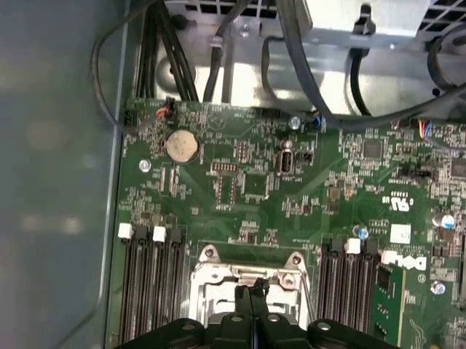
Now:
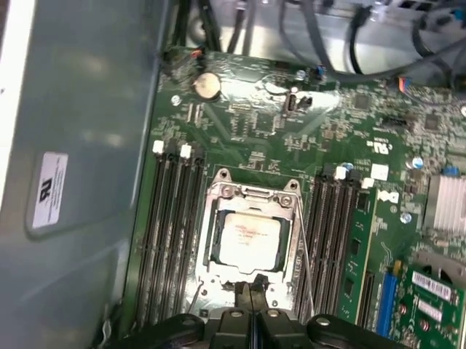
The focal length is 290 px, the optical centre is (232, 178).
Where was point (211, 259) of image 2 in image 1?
out of view
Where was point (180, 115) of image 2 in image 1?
[151, 183]
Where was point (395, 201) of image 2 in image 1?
[423, 267]
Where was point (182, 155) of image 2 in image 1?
[155, 239]
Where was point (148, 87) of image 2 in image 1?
[107, 156]
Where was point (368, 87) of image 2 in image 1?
[379, 131]
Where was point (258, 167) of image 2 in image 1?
[252, 240]
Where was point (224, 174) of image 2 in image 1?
[211, 252]
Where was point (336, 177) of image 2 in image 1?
[349, 252]
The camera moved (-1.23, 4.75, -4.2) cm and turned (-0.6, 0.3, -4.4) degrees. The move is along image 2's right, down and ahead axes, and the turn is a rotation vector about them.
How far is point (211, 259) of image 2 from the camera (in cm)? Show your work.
Same point in image 1: out of view, so can't triangulate
Estimated depth: about 22.5 cm
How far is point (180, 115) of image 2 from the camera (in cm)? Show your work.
Same point in image 1: (151, 183)
Lens distortion: small
With the camera's turn undone = (151, 183) rotated by (0.6, -0.3, 4.4) degrees = (149, 174)
Parallax in y = 174 - 115 = 59 px
Pixels from centre = 174 - 178 = -4 px
Depth = (focal length * move down - pixels from centre * move ahead) / parallax = (290 * 4.75 - (-4) * (-4.2)) / 59 = (1377.5 - 16.8) / 59 = 1360.7 / 59 = 23.1 cm
